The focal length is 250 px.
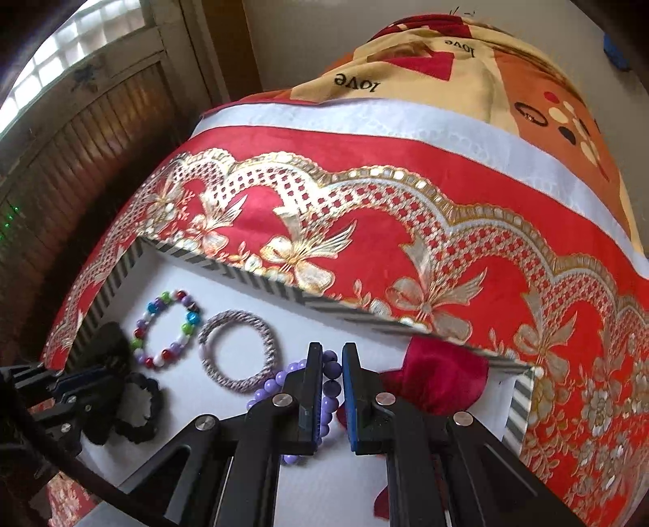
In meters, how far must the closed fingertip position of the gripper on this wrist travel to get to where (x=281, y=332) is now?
0.047

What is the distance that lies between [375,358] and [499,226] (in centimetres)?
14.0

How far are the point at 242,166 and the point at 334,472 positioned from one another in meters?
0.274

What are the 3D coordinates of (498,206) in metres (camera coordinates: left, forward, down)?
(-0.138, 0.159, -0.066)

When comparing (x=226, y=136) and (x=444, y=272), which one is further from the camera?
(x=226, y=136)

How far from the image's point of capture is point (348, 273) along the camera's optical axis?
18.5cm

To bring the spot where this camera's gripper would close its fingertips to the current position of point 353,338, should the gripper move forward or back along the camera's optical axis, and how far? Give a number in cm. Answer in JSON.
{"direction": "forward", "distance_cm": 2.7}

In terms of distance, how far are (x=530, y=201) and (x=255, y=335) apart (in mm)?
248

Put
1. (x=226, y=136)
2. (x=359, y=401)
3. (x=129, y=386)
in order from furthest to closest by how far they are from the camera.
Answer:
1. (x=226, y=136)
2. (x=129, y=386)
3. (x=359, y=401)

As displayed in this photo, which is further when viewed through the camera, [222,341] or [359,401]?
[222,341]

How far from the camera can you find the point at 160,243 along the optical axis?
18.0 centimetres

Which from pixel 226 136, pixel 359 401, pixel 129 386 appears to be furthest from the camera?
pixel 226 136

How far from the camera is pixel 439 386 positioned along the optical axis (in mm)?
109

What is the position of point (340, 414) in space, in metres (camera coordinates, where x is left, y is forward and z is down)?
(-0.008, 0.131, 0.073)

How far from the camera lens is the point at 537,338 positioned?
0.140 meters

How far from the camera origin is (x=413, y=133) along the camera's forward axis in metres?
0.181

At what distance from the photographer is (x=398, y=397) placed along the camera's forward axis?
0.078m

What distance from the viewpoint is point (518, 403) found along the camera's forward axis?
10.0 centimetres

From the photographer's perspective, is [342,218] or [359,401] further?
[342,218]

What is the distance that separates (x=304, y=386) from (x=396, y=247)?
0.126 meters

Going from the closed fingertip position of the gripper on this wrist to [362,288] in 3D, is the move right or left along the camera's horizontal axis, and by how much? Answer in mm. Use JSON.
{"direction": "right", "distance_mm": 25}

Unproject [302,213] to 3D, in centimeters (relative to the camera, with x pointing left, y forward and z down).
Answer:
(1.9, 19.7, -6.1)

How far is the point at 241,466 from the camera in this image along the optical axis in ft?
0.160

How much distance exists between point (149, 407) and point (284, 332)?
12.8 cm

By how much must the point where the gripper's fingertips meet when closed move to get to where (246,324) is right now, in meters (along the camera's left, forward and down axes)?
(0.058, 0.040, -0.010)

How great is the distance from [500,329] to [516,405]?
2.51 inches

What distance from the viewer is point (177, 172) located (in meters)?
0.262
